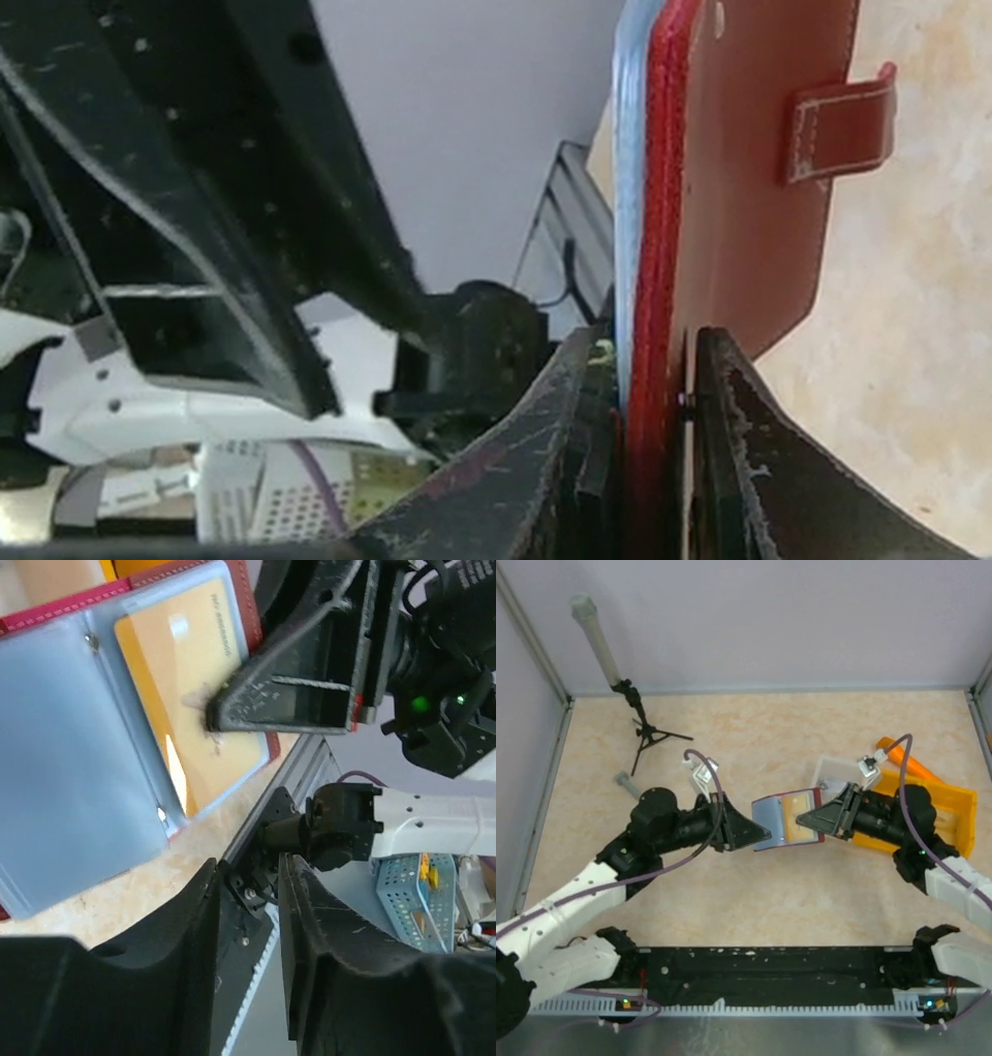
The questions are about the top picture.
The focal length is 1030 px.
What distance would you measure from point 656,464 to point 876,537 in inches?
1.75

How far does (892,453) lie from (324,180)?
10.45 inches

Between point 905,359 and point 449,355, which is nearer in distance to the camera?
point 905,359

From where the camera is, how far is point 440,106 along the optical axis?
0.82 metres

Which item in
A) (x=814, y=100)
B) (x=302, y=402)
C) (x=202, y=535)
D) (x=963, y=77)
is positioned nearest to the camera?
(x=814, y=100)

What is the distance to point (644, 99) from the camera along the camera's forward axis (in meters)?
0.11

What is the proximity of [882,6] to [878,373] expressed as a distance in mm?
170

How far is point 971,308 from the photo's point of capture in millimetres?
358

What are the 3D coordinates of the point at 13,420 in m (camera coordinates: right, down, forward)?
(-0.237, 0.069, 0.573)

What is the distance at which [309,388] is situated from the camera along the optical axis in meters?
0.21

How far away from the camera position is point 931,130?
397mm

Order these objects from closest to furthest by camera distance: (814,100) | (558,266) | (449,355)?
(814,100) < (449,355) < (558,266)

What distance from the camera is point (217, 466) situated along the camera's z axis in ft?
4.23

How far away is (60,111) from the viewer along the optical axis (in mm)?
230

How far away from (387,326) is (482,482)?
14.3 centimetres

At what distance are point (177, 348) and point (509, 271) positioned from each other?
648 millimetres

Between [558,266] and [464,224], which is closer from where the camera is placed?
[558,266]

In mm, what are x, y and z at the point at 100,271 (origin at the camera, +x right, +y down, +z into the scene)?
(-89, -3, 257)

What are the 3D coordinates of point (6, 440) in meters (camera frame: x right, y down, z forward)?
(-0.241, 0.079, 0.575)

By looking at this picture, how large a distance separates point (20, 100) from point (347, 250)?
0.08 metres

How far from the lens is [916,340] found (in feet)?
1.27

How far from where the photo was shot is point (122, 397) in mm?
574

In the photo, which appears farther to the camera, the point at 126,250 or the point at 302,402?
the point at 126,250
